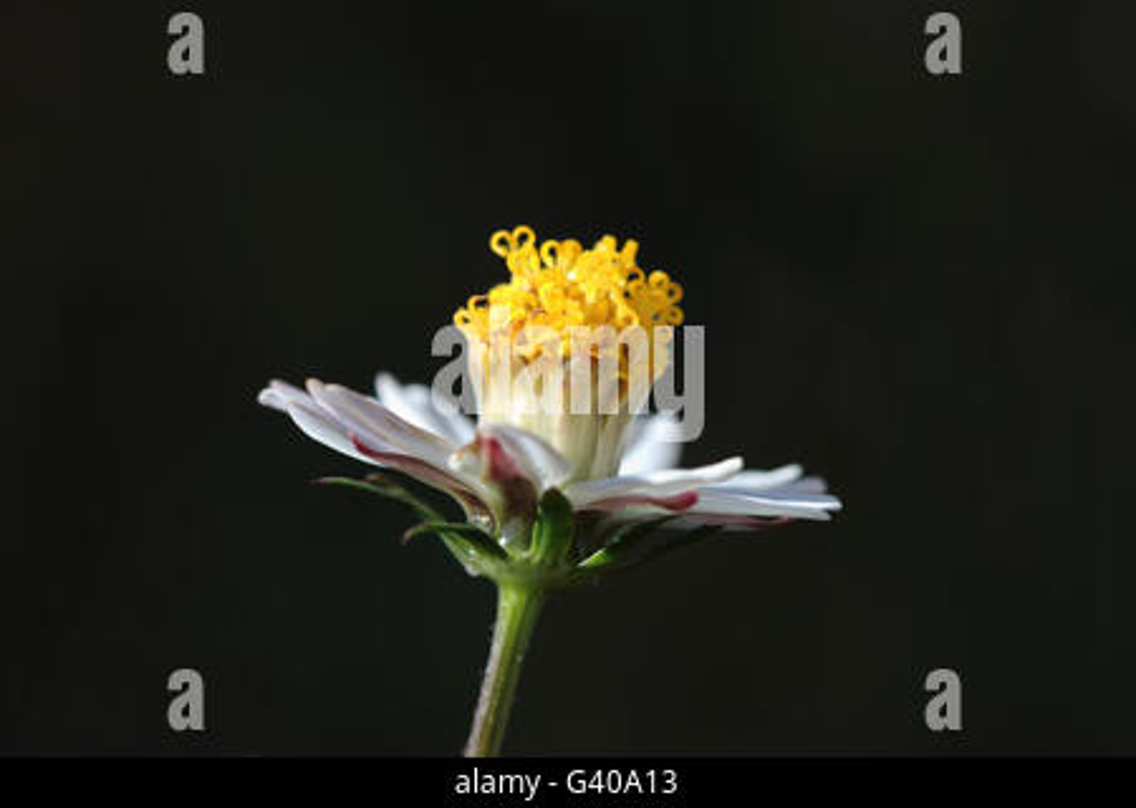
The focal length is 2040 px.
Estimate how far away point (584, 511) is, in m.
0.100
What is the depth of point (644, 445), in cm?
11.8
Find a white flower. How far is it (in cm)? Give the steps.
Pixel: (533, 465)
Edges: (261, 400), (836, 506)
Apparent size = √((836 − 261)² + (506 − 400)²) = 585 px
Real size ≈ 2.9 cm
Distance = focal length × real size / apparent size = 2040 × 2.9 / 585 = 10.1 cm
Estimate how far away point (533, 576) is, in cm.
9.8
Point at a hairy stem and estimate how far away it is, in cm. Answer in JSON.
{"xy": [503, 667], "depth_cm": 9.7}
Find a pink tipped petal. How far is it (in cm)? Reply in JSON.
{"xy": [652, 483], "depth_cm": 9.7}
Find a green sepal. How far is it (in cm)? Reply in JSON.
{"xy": [450, 534], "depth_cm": 9.9}
